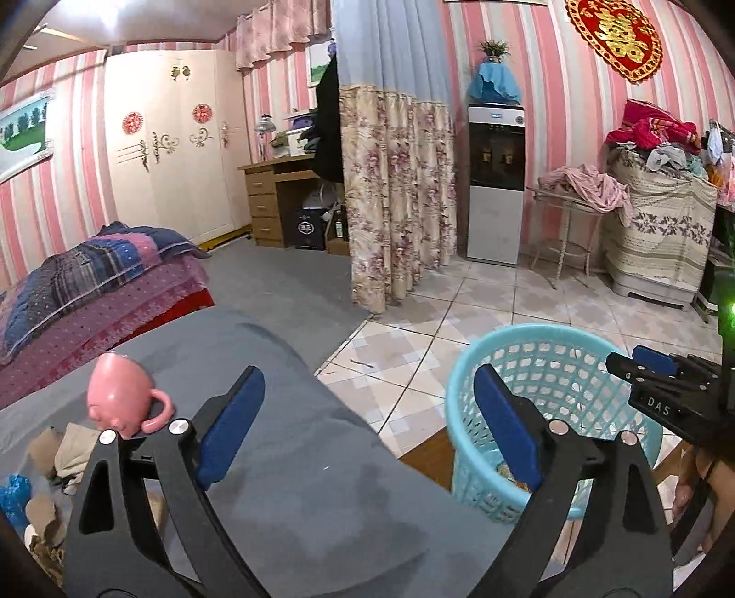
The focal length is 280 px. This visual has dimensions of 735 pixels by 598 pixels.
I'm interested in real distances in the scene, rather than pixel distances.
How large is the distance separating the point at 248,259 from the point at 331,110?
1.345m

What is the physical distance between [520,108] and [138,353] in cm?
193.8

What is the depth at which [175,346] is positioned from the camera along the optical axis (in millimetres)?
321

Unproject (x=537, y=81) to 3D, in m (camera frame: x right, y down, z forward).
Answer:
(1.165, -1.444, 1.262)

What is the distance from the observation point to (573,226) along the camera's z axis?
60.25 inches

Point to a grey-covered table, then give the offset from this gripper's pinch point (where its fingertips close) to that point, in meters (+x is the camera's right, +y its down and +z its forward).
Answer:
[299, 483], offset (-0.052, 0.111, 0.046)

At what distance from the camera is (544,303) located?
1.266 m

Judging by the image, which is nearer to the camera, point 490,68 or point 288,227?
point 490,68

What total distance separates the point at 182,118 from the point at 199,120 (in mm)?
197

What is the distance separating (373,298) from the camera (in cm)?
119.5

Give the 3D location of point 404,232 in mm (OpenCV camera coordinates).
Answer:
(163, -262, 1203)

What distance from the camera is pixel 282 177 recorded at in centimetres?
197.5

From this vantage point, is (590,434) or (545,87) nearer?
(590,434)

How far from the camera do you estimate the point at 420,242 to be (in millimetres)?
1365

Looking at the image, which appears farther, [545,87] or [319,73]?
[319,73]

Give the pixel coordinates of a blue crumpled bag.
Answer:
(14, 497)

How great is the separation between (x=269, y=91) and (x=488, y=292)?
2757 millimetres

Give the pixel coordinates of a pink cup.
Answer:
(122, 396)

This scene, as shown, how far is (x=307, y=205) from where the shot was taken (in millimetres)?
2255

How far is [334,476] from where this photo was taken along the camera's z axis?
7.21 inches
